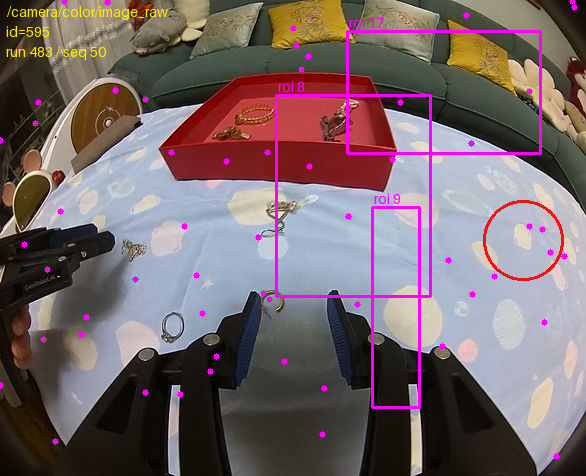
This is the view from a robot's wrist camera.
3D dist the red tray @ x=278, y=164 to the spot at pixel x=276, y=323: 13.7 cm
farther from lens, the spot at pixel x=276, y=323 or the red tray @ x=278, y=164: the red tray @ x=278, y=164
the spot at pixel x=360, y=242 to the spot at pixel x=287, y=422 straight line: 14.1 cm
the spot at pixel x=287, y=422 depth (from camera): 10.4 cm
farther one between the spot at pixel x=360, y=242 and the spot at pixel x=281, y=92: the spot at pixel x=281, y=92
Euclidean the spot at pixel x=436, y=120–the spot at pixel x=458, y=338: 93.4 cm
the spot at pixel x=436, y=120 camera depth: 70.1 cm
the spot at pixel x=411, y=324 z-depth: 13.2 cm
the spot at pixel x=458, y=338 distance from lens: 11.9 cm
